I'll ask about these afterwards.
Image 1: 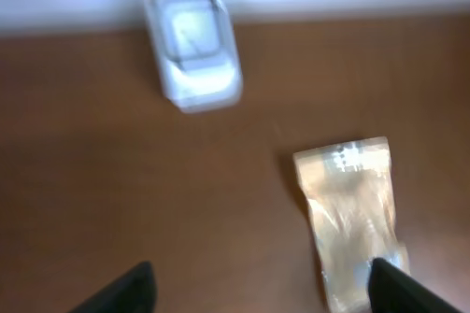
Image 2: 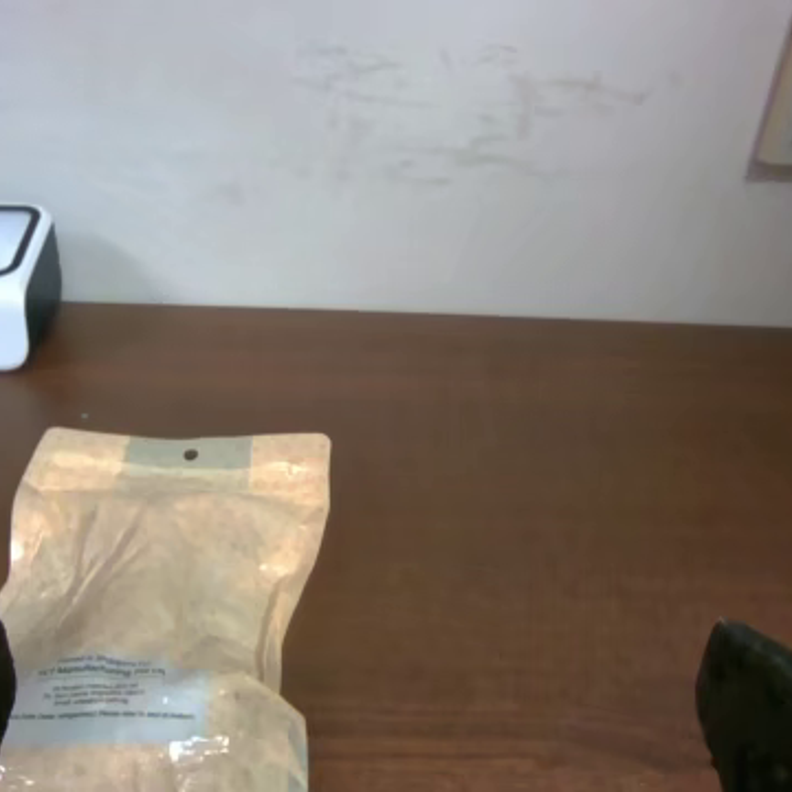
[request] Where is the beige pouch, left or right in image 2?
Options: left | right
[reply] left
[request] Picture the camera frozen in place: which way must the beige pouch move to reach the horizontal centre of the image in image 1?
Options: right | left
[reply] left
